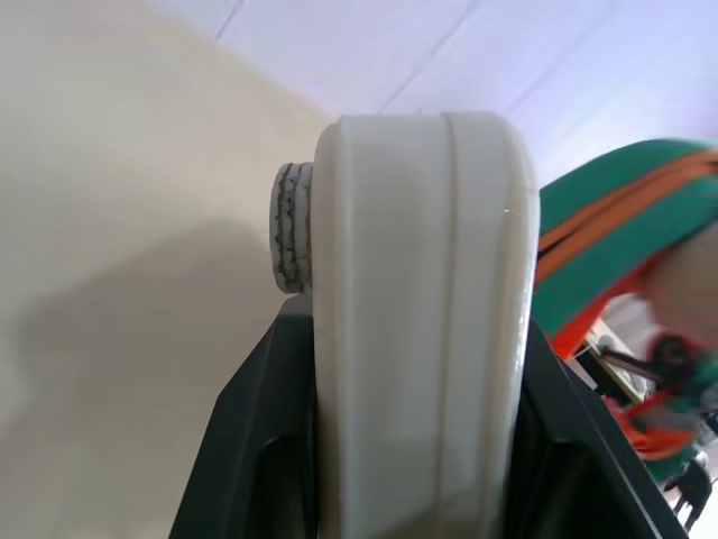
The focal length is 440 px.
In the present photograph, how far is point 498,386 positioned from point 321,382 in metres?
0.024

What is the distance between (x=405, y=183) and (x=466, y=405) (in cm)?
3.1

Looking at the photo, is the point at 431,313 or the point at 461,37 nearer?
the point at 431,313

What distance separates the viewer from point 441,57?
0.542 m

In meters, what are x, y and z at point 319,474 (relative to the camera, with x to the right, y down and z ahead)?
(-0.006, 0.029, 0.062)

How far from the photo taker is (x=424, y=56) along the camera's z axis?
20.88 inches

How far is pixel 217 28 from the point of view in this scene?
0.404 meters

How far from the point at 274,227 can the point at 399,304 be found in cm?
2.3

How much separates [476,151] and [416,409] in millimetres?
36

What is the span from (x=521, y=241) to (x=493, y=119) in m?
0.020

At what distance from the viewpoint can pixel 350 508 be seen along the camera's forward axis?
2.38 inches

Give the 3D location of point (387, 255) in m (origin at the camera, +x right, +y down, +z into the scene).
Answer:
(0.004, -0.002, 0.058)

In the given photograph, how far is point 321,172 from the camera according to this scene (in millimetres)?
62

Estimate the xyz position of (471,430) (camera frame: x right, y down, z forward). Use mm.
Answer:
(15, 21, 59)

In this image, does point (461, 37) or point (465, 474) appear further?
point (461, 37)

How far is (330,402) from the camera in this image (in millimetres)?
60

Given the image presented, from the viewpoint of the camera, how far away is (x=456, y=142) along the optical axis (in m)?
0.062

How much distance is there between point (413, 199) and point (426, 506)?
4.2 centimetres

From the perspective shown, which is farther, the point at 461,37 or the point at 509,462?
the point at 461,37

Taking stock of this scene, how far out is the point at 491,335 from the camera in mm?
58

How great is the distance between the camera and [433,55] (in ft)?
1.751
